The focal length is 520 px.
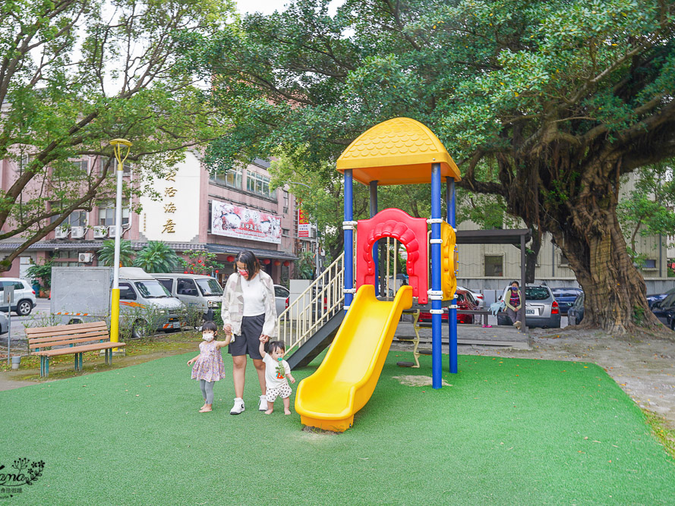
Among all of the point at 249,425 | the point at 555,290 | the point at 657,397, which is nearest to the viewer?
the point at 249,425

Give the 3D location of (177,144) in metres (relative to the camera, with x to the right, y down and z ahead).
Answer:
(-4.45, -3.02, 14.31)

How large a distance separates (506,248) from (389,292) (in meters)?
24.8

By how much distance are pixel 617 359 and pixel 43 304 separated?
25.8 metres

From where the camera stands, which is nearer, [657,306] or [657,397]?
[657,397]

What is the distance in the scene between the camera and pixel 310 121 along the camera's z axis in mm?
11439

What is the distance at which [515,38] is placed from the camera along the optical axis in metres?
10.9

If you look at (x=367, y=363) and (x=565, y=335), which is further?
(x=565, y=335)

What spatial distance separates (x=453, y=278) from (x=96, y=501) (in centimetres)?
624

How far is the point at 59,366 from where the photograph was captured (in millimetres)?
9530

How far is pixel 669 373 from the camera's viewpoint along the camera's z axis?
9.14 m

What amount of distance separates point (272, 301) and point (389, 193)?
1803 cm

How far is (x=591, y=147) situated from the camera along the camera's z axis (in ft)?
44.8

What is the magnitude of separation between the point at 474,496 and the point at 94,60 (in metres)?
13.4

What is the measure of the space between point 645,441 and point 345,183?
5.09 metres

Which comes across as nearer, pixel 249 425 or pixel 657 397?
pixel 249 425

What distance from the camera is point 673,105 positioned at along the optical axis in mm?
11436

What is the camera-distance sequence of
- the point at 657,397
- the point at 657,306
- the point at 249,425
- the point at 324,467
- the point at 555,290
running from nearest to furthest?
the point at 324,467, the point at 249,425, the point at 657,397, the point at 657,306, the point at 555,290

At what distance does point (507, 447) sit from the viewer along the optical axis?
15.8ft

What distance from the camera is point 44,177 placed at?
13.4m

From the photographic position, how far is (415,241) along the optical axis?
25.5 feet

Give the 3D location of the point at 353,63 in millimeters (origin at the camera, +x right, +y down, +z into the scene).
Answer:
(394, -4695, 12794)

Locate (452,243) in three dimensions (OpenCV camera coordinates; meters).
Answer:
(1.89, -0.15, 8.52)
